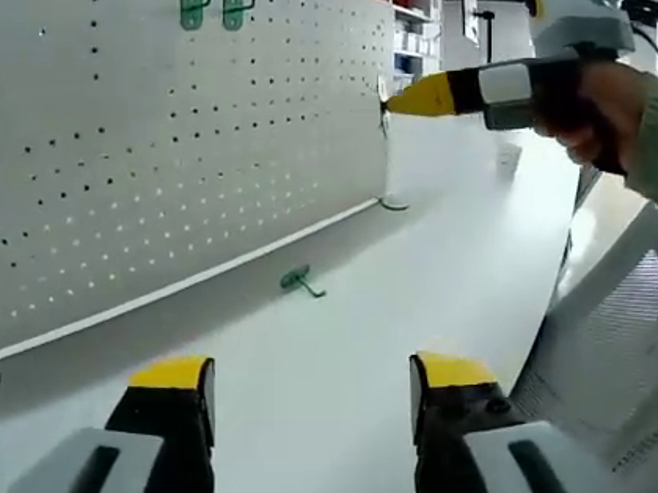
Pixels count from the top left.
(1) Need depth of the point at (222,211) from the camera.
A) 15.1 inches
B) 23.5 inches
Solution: A) 15.1 inches
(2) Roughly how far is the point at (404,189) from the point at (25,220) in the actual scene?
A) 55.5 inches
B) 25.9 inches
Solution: B) 25.9 inches
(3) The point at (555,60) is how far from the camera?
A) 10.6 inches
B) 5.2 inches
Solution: B) 5.2 inches
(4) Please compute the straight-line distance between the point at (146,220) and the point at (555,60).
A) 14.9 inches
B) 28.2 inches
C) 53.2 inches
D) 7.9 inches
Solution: A) 14.9 inches
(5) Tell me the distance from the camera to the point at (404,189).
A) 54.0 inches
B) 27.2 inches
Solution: B) 27.2 inches
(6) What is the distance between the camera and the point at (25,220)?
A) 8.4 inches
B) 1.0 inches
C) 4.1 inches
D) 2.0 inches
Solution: A) 8.4 inches
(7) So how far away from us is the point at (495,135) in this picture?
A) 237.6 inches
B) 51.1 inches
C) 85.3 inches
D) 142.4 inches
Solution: B) 51.1 inches
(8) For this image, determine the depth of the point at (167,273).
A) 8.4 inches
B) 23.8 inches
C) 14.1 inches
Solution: C) 14.1 inches
